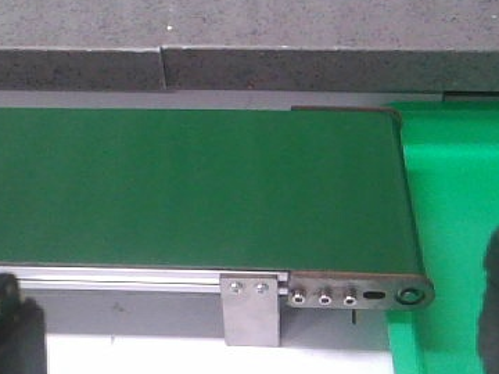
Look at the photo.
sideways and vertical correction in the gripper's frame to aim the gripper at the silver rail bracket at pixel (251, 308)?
1 millimeter to the right; 169 millimeters down.
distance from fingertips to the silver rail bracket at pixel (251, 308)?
About 295 millimeters.
